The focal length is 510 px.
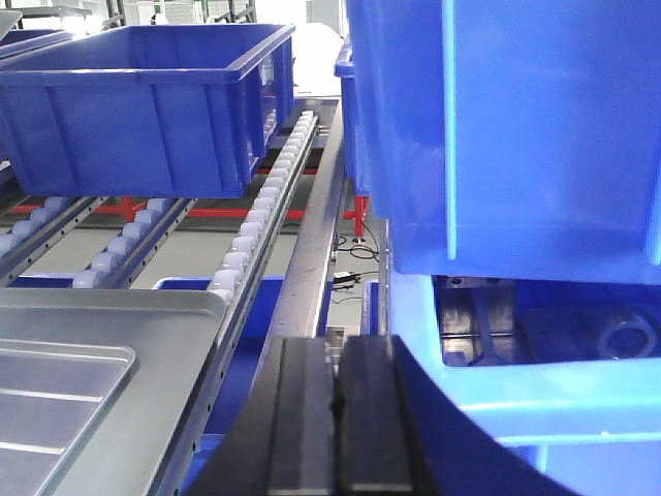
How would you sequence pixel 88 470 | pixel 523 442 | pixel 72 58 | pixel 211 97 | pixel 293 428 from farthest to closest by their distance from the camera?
pixel 72 58 > pixel 211 97 > pixel 88 470 > pixel 523 442 > pixel 293 428

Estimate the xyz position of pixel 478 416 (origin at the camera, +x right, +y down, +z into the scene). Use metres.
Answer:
(0.057, 0.071, 0.197)

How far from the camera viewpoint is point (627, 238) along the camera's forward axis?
0.723ft

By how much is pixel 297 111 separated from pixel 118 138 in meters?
0.500

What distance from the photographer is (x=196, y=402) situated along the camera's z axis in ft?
1.270

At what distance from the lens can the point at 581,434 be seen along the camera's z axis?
19.9cm

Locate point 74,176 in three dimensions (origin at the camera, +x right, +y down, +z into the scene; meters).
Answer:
(-0.334, -0.072, 0.674)

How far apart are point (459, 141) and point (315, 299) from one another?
0.265m

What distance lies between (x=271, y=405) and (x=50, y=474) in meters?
0.290

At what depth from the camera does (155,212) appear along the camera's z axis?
763mm

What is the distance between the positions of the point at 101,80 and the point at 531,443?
0.600 m

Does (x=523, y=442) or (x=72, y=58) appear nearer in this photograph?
(x=523, y=442)

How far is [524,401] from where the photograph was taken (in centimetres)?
19.6

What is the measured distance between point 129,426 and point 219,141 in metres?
0.390

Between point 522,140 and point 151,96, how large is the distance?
0.519m

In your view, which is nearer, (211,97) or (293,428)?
(293,428)

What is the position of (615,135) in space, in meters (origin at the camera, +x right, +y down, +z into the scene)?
(0.113, -0.038, 0.204)

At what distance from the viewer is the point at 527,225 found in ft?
0.747

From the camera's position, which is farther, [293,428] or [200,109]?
[200,109]

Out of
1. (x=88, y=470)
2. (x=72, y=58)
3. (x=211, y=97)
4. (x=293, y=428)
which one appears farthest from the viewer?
(x=72, y=58)

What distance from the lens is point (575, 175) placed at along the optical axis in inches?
8.41

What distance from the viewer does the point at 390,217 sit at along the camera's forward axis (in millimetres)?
243

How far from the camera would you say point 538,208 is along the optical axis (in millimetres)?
224
